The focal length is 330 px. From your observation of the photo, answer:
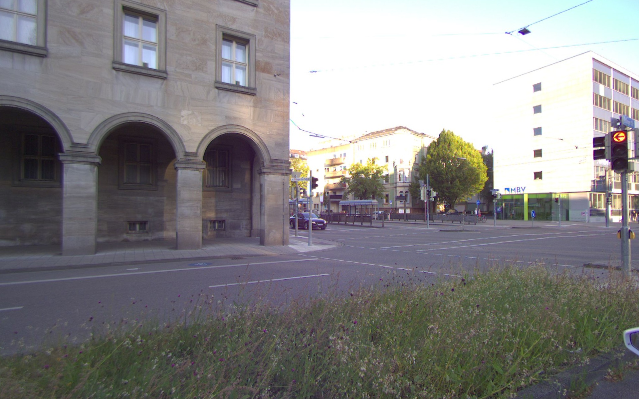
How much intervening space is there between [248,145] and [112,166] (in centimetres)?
644

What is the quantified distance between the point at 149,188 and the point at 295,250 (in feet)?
25.2

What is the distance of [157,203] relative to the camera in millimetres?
15655

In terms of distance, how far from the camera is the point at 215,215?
17.0 metres

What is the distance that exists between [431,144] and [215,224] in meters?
49.8

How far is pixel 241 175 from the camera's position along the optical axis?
17712mm

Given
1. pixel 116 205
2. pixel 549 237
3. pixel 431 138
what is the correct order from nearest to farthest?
pixel 116 205 < pixel 549 237 < pixel 431 138

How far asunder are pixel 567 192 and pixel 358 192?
3262 cm

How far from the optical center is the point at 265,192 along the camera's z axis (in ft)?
48.6

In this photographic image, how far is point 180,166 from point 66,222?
4.12m

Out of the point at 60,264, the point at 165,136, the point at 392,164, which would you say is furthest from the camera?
the point at 392,164

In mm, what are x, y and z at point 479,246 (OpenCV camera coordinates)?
(6859, 1861, 14302)

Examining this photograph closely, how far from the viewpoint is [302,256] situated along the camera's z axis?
38.4 ft

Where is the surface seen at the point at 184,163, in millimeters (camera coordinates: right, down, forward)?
(-5457, -1471, 13006)

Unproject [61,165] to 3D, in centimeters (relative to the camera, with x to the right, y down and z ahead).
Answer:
(-885, -120, 1114)

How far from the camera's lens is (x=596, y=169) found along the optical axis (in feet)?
154

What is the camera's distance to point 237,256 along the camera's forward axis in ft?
39.0

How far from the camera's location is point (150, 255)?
1103 centimetres

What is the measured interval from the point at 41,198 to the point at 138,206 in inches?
139

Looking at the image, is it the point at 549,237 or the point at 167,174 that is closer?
the point at 167,174

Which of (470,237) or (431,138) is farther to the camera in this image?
(431,138)

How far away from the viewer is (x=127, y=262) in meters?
10.3

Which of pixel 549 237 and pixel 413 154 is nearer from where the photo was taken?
pixel 549 237
